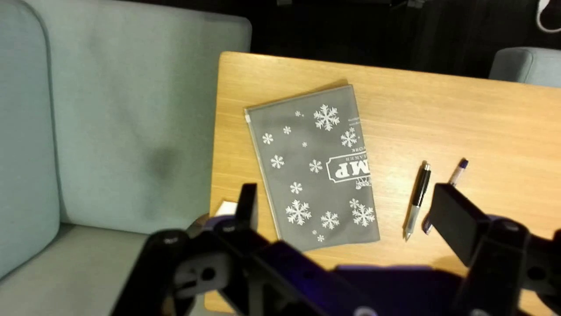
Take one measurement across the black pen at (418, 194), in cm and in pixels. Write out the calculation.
Actual span ≈ 14.1 cm
Edge pixels: (407, 240), (427, 163)
Apparent span = √((427 − 407)² + (240 − 163)²) = 80 px
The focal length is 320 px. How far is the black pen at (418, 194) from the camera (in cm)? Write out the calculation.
Distance = focal length × actual span ÷ apparent span = 320 × 14.1 ÷ 80 = 56.4 cm
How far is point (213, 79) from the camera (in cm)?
75.9
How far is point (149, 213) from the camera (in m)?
0.871
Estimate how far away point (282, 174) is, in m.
0.542
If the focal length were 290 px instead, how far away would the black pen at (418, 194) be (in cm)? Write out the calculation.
Distance = focal length × actual span ÷ apparent span = 290 × 14.1 ÷ 80 = 51.1 cm
